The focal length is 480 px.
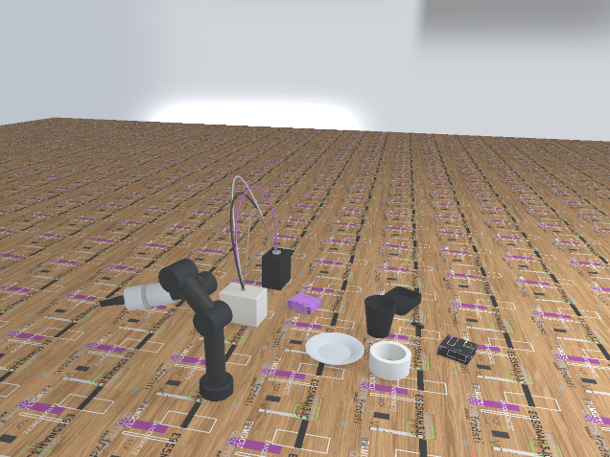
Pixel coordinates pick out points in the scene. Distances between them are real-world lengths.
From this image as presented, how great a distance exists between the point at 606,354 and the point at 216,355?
1040mm

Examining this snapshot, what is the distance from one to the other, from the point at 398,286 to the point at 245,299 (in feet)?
1.77

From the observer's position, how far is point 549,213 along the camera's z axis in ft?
8.44

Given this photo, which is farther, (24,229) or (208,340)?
(24,229)

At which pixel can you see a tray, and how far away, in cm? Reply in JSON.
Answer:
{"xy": [404, 299], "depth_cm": 156.9}

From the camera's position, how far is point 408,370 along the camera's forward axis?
1175mm

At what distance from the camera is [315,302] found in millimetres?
1483

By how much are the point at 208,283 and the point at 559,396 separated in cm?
87.2

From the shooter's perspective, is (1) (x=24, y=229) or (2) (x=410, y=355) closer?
(2) (x=410, y=355)

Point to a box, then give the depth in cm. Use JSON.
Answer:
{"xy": [457, 349], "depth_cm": 125.0}

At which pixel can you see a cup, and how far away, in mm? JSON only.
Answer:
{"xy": [379, 317], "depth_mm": 1310}

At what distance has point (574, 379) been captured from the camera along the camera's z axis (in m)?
1.18

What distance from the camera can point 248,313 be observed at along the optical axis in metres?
1.37

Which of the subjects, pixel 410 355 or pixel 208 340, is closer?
pixel 208 340

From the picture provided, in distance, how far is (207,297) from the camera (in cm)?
103.4

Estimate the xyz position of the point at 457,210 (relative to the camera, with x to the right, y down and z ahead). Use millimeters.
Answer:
(816, -94, 2587)

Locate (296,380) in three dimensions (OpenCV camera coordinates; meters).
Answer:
(-0.020, 0.371, 1.147)

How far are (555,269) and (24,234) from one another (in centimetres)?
220.8

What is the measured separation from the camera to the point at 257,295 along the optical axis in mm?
1368

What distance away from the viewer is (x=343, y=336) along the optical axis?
1.32m
